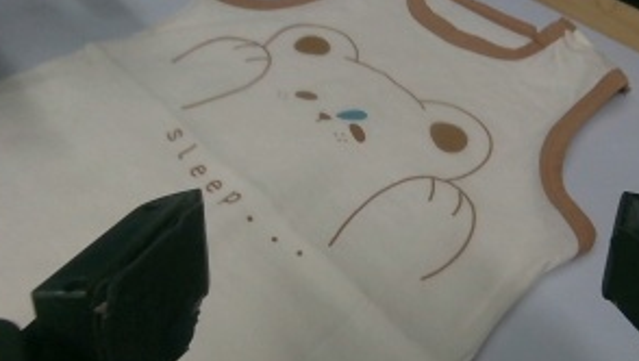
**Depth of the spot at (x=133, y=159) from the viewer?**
24.2cm

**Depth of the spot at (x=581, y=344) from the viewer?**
17.8cm

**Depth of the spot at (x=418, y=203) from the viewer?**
22.3cm

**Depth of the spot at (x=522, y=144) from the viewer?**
24.8cm

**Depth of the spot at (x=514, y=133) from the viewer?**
25.3cm

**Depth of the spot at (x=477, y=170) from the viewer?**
23.6cm

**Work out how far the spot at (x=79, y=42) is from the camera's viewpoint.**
30.8cm

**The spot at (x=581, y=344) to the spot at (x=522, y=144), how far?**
11.0cm

